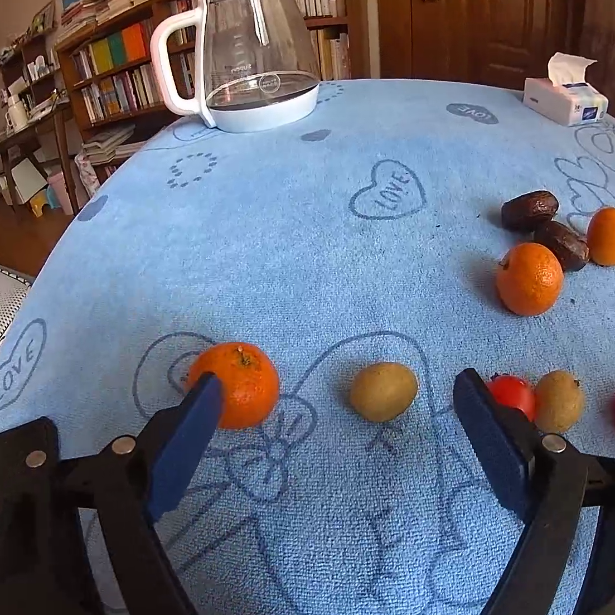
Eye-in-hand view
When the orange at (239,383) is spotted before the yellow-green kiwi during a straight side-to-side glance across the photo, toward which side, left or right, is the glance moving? Right
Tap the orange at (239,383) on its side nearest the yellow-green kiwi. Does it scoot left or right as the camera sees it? Left
